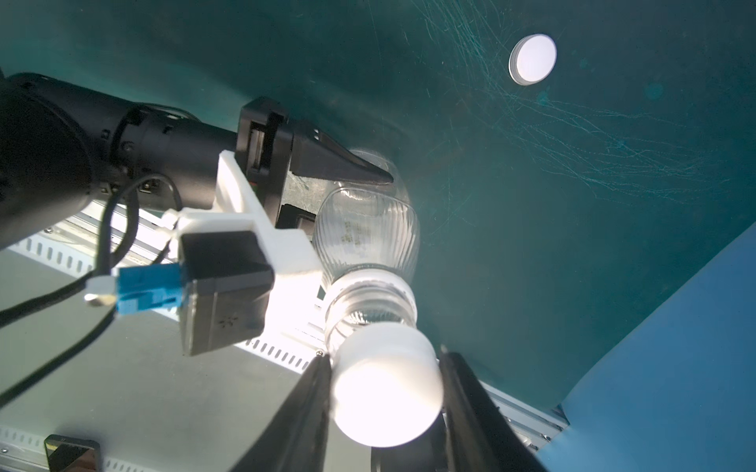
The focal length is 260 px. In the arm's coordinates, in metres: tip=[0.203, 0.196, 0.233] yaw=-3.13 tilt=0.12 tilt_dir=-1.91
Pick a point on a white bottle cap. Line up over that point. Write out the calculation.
White bottle cap: pixel (387, 392)
Going straight down, the gripper lands at: (376, 195)
Offset right in the picture ≈ -0.002 m
Offset up in the picture ≈ 0.002 m
Picture right, in the arm's axes = (cos(yaw), sin(yaw)) = (cos(-3.13), sin(-3.13)) = (-1.000, -0.012)
Picture up, in the arm's axes = (-sin(yaw), cos(yaw)) = (0.012, -1.000)
Move = offset right · picture right + offset up · picture up = -0.002 · (-1.000, -0.012) + 0.002 · (0.012, -1.000) = (0.002, -0.002) m
Target = tip + move = (0.203, 0.196) + (0.002, -0.002) = (0.205, 0.194) m
Length of the move = √(0.002² + (-0.002)²) = 0.003 m
Lined up before the move (within 0.02 m)? 0.003 < 0.02, so yes
